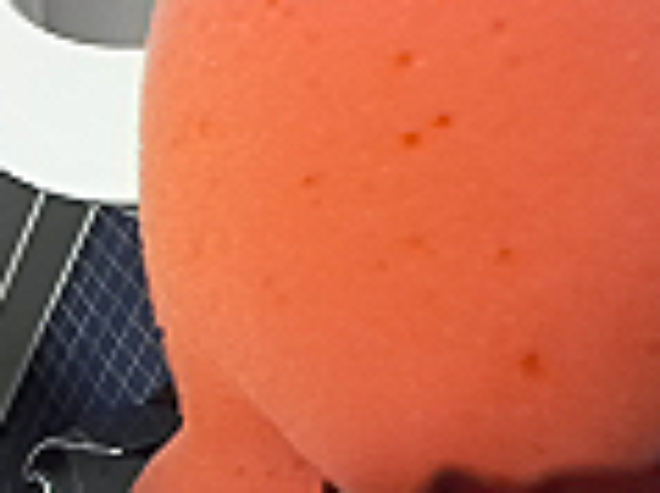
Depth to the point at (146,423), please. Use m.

~0.52 metres

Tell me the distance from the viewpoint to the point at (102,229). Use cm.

~91 centimetres

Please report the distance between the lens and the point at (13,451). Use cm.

~100 centimetres

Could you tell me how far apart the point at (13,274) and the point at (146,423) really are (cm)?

~56 centimetres

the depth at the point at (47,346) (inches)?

~38 inches

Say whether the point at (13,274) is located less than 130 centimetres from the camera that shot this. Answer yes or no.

yes

